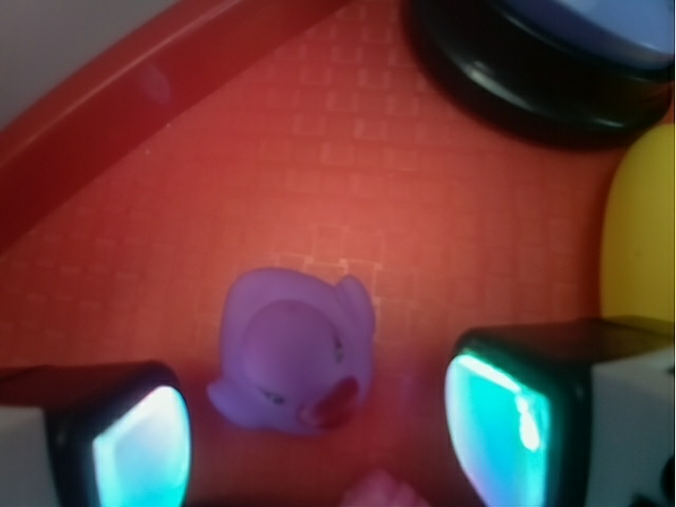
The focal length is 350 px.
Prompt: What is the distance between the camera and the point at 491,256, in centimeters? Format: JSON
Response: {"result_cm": 8.3}

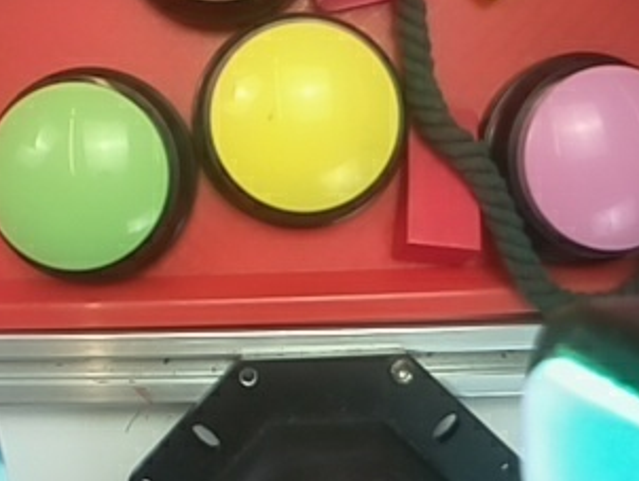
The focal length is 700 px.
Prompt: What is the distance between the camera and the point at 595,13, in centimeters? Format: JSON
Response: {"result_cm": 29.8}

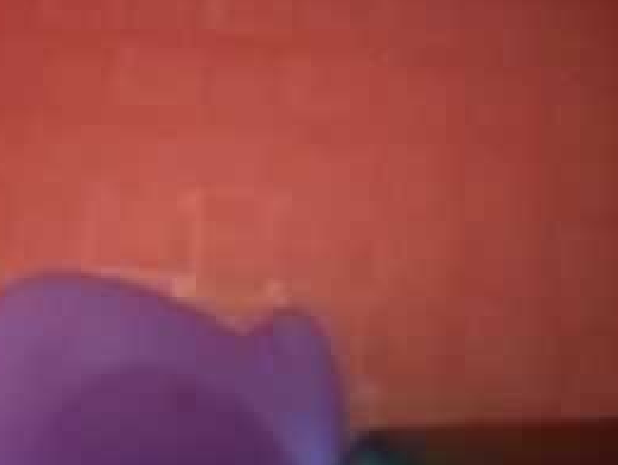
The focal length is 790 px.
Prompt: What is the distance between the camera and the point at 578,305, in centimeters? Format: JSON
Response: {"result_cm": 7.8}

